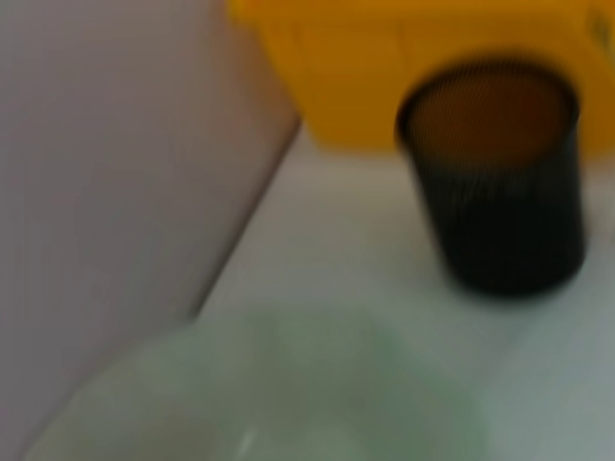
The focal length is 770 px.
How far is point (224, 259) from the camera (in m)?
0.477
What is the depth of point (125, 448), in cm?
36.2
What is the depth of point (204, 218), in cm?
45.4
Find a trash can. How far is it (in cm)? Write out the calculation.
Pixel: (488, 133)
Endpoints: (485, 60), (496, 294)
Apparent size = √((496 − 485)² + (294 − 60)²) = 234 px
Real size ≈ 11.3 cm
Distance from the camera = focal length × real size / apparent size = 770 × 11.3 / 234 = 37.2 cm
